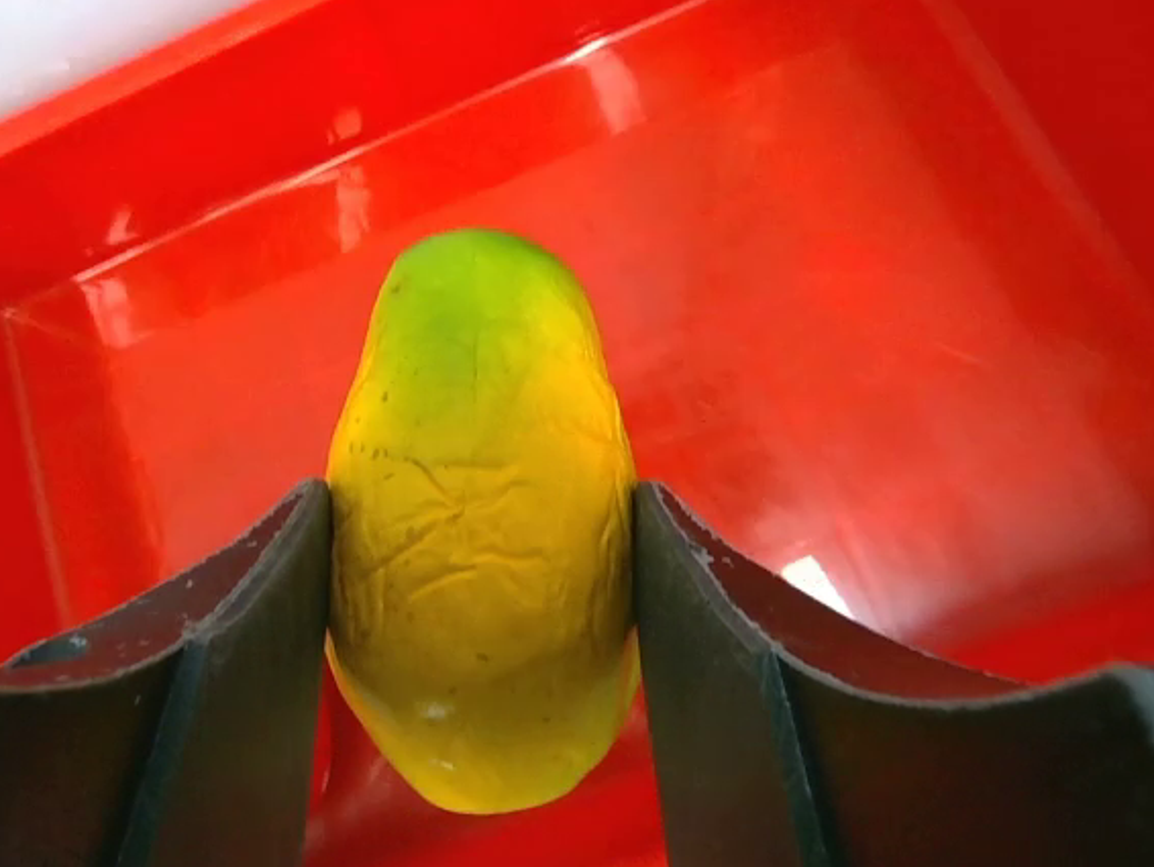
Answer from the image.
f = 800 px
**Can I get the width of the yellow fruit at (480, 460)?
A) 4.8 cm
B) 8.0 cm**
A

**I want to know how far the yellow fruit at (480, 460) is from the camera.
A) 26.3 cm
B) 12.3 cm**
B

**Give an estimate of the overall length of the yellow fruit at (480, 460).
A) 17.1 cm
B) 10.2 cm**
B

